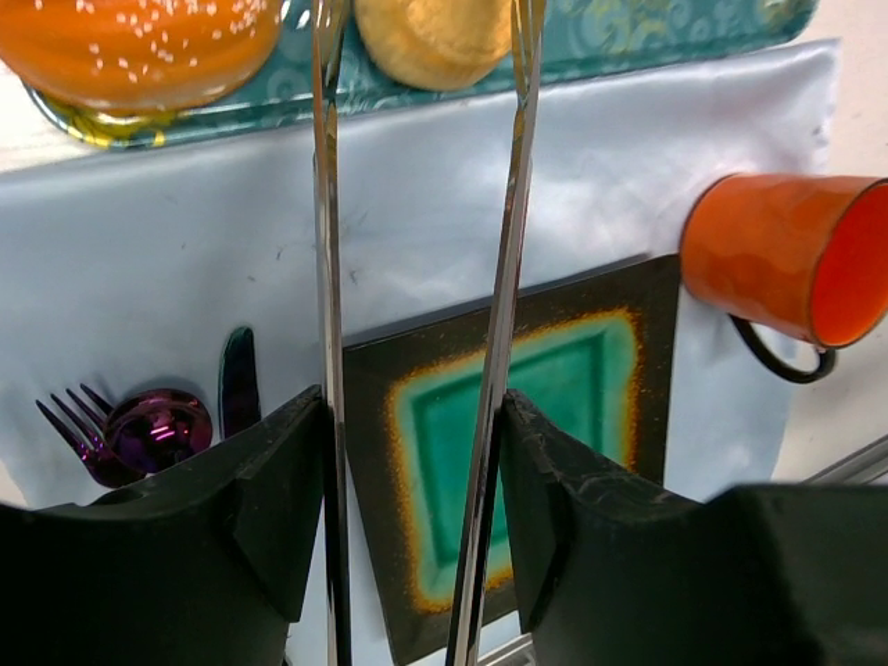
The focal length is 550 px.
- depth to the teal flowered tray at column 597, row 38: 25.9 cm
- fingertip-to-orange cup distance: 22.8 cm
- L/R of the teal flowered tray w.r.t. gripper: right
